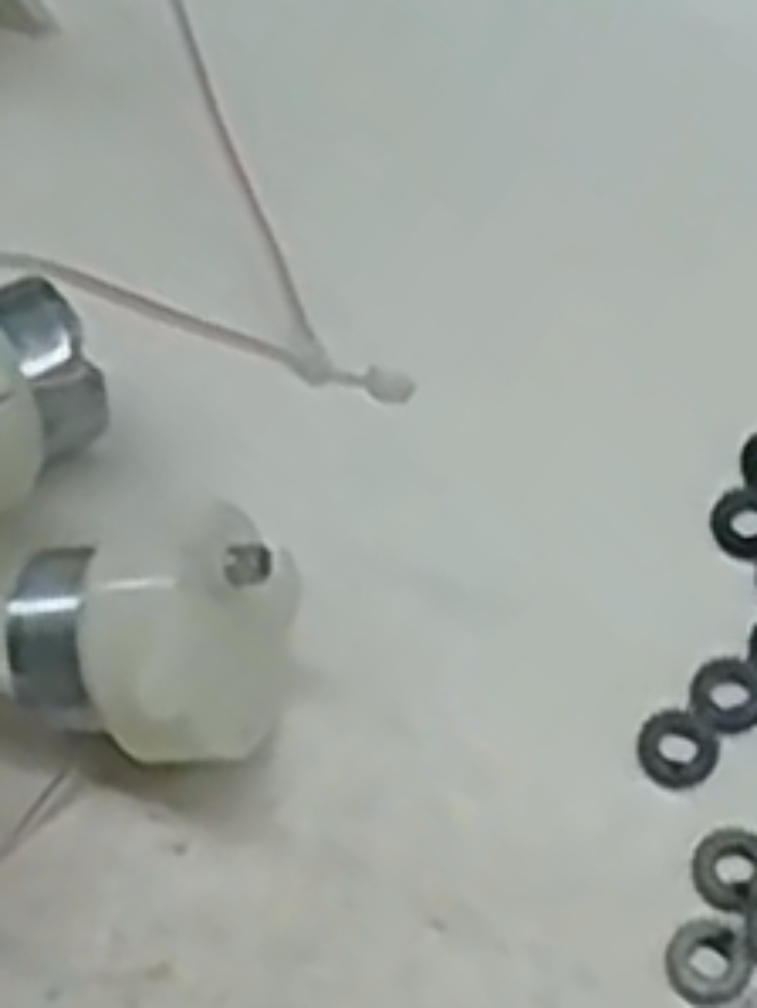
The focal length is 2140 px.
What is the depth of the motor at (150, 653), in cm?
27.0
